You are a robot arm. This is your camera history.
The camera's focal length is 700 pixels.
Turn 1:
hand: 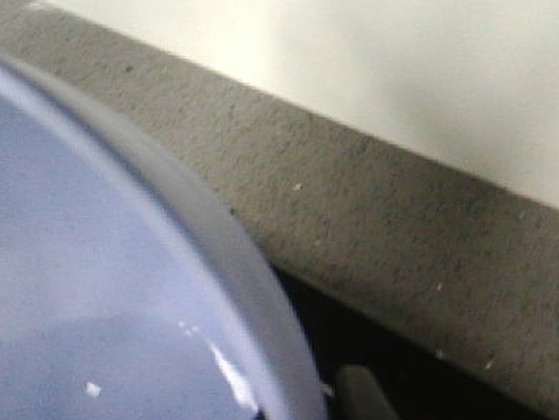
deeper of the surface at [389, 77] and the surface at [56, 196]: The surface at [389, 77]
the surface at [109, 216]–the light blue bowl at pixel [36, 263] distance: 23 mm
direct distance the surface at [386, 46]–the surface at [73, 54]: 295 mm
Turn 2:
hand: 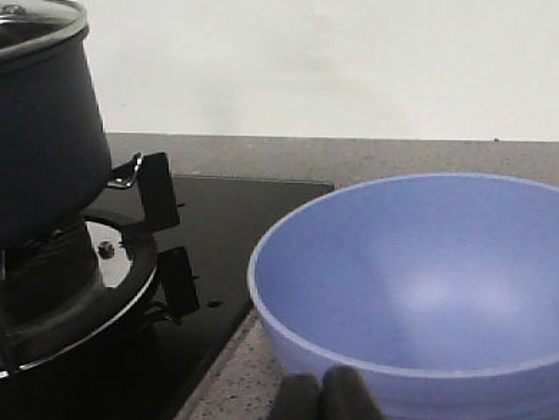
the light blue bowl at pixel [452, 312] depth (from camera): 325 mm
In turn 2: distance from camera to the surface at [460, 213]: 323 mm
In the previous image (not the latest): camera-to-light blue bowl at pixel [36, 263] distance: 144 mm
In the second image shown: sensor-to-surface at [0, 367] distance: 340 mm
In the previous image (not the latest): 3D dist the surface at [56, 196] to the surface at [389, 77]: 274 mm
